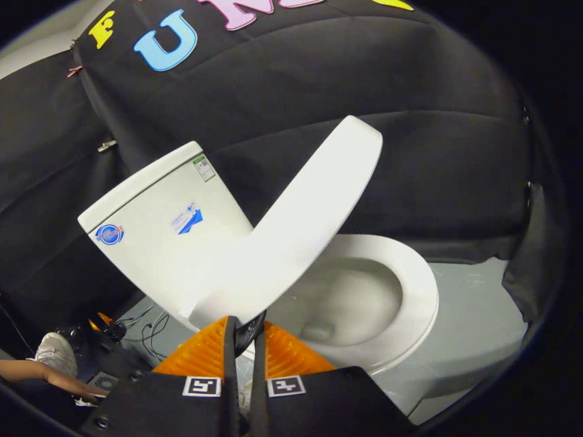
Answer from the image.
Q1. Find the distance between the surface at x=270, y=76 and the camera. [m]
A1. Roughly 0.531 meters.

Q2. If you measured from the camera, would the surface at x=367, y=224 or the surface at x=83, y=222 be closer?
A2. The surface at x=83, y=222.

Q3. Tell me which of the surface at x=187, y=150 and the surface at x=140, y=140 sits nearer to the lens.
A3. The surface at x=187, y=150.

Q4. Estimate the distance between the camera and the surface at x=432, y=264. [m]
A4. Roughly 0.655 meters.

Q5. Estimate how far from the lens the surface at x=106, y=89 is. [m]
A5. Roughly 0.722 meters.

